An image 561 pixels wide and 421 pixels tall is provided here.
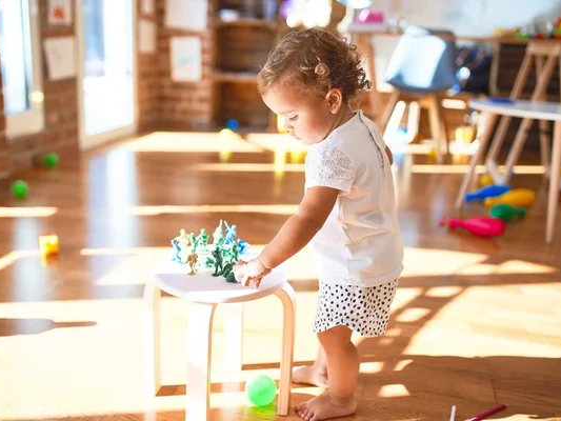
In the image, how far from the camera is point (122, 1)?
404 centimetres

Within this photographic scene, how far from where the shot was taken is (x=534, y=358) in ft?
4.78

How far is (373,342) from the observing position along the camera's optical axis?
1506mm

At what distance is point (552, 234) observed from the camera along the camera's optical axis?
2.30 m

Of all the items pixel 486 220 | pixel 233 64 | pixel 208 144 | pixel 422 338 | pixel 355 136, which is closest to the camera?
pixel 355 136

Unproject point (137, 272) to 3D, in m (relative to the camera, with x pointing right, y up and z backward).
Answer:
(-0.43, -0.18, -1.85)

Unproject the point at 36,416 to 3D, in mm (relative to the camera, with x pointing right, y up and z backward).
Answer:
(-456, -384, -1151)

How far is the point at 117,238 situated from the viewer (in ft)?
7.00

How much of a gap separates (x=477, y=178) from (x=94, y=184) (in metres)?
1.95

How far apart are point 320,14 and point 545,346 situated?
10.5ft

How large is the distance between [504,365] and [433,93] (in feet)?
7.81

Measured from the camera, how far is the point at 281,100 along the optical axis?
1.01 meters

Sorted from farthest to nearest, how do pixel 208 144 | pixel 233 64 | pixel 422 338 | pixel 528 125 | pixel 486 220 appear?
pixel 233 64
pixel 208 144
pixel 528 125
pixel 486 220
pixel 422 338

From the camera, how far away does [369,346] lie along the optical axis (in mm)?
1487

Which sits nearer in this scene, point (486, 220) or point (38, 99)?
point (486, 220)

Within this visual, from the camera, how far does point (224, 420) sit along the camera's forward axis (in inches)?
46.5

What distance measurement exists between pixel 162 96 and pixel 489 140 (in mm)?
2384

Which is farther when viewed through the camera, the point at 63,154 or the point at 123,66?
the point at 123,66

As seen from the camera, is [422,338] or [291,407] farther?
[422,338]

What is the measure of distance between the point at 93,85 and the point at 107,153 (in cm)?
100

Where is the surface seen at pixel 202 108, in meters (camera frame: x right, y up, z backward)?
(-0.58, 0.76, -4.62)

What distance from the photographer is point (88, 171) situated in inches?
122

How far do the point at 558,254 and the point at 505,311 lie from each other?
61 cm
